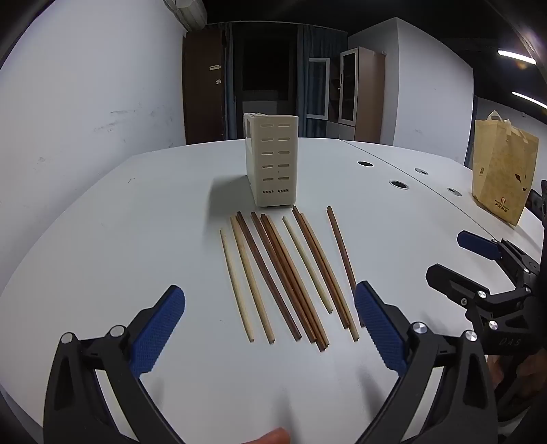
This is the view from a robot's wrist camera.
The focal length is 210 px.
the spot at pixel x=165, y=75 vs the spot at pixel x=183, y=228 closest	The spot at pixel x=183, y=228.
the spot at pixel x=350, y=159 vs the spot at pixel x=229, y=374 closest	The spot at pixel x=229, y=374.
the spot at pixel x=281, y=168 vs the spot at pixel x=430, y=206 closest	The spot at pixel x=281, y=168.
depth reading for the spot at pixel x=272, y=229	12.5 in.
